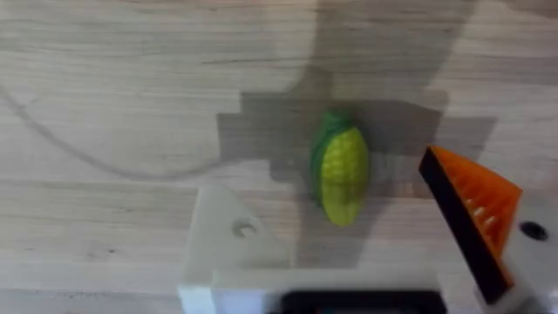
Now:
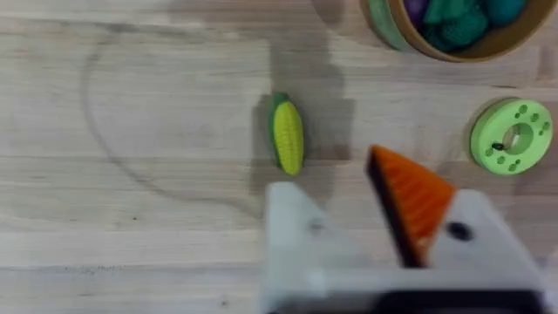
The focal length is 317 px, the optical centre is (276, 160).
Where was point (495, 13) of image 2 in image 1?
out of view
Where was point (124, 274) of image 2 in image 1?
[106, 297]
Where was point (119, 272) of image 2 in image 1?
[99, 295]
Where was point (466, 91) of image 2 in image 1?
out of view
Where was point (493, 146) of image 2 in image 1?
out of view
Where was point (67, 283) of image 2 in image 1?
[36, 301]
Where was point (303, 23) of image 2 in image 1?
out of view
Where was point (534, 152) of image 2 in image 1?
out of view
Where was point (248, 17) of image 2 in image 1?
out of view
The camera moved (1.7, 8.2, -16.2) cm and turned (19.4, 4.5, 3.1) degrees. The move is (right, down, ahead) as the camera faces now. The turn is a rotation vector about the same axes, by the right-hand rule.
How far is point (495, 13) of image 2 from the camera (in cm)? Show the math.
Match in image 1: out of view, so can't triangulate
Depth ≈ 28.2 cm
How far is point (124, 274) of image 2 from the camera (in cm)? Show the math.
Match in image 1: (106, 297)
Lens distortion: small
Without the rotation = (106, 297) rotated by (-19.4, -4.5, -3.1) degrees = (34, 481)
Shift in y = 481 − 274 = 207 px
Pixels from centre = 481 − 160 = 321 px
Depth = (focal length × move down − pixels from centre × move ahead) ÷ shift = (317 × 8.2 − 321 × (-16.2)) ÷ 207 = (2599.4 − (-5200.2)) ÷ 207 = 7799.6 ÷ 207 = 37.7 cm
